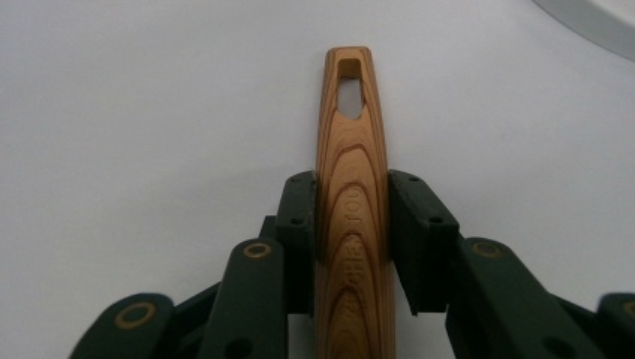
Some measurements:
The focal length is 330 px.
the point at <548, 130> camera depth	11 cm
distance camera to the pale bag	Not in this picture
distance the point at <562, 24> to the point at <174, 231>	16 cm
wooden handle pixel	<349, 225>
